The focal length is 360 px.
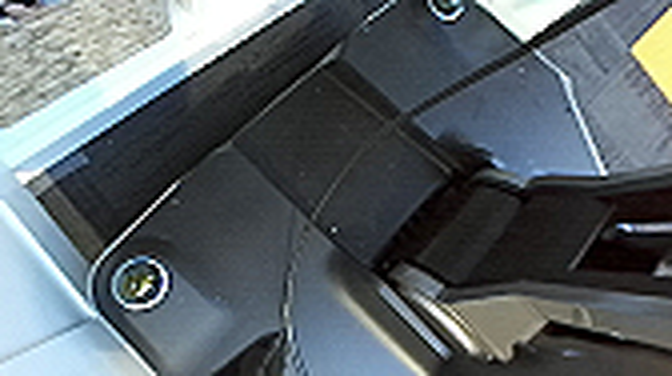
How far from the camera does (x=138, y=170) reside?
65.1 cm

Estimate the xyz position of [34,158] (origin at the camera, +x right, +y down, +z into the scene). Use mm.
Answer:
(-470, -63, 563)

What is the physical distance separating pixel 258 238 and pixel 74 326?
231 millimetres

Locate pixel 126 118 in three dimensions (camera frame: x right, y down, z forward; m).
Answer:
(-0.378, -0.147, 0.657)

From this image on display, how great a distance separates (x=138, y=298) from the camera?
36.8 cm

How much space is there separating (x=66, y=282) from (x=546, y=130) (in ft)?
2.216

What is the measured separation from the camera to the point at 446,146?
475 mm

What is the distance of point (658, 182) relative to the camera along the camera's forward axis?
23.2 cm

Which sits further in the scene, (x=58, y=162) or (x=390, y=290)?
(x=58, y=162)

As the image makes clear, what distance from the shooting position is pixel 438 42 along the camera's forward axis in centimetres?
51.3

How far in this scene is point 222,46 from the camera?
69.9 centimetres

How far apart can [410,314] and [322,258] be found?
0.375 ft

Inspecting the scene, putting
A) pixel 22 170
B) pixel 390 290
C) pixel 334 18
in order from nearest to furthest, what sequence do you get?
pixel 390 290 → pixel 22 170 → pixel 334 18

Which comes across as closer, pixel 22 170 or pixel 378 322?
pixel 378 322

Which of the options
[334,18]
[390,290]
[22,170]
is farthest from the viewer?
[334,18]

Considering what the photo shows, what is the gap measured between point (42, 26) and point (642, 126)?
131.3cm

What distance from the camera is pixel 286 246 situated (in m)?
0.415

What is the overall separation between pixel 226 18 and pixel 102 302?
21.20 inches

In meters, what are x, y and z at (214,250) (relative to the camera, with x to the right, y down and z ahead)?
(-0.132, 0.059, 0.402)

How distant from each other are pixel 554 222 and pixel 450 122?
0.760 feet

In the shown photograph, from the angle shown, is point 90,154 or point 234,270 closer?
point 234,270

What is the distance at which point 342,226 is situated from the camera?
456mm

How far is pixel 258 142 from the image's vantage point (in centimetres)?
48.6
